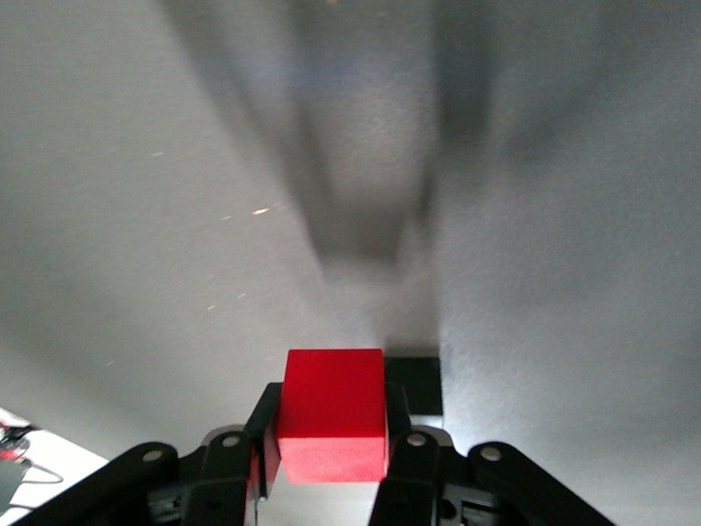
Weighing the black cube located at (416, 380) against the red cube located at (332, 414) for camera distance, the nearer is the red cube.
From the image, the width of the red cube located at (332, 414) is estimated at 0.03 m.
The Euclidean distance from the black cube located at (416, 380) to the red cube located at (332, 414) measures 0.10 m.
